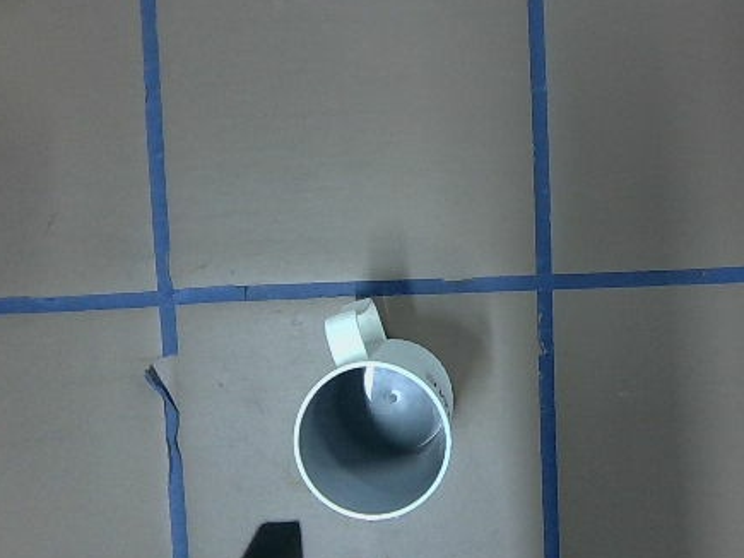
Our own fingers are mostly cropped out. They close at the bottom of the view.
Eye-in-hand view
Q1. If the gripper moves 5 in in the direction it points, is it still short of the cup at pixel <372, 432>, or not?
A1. yep

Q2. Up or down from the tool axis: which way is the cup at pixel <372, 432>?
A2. To aim directly at the cup at pixel <372, 432>, the end effector must shift, in its own frame, down.

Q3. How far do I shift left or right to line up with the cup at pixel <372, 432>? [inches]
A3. For the cup at pixel <372, 432>: 3.2 in to the left.

